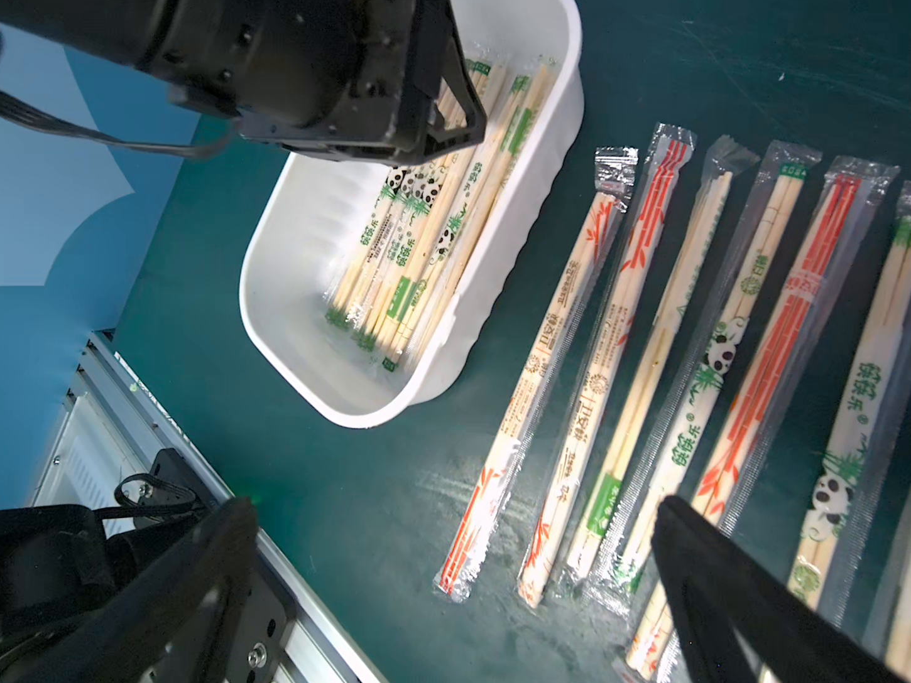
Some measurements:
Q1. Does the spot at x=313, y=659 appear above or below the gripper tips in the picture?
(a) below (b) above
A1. (a)

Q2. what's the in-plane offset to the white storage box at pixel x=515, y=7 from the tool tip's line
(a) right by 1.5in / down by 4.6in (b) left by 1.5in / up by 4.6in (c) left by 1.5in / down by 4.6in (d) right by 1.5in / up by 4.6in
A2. (d)

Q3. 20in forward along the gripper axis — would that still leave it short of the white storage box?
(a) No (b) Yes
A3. (a)

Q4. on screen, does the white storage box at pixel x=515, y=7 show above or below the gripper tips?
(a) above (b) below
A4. (a)

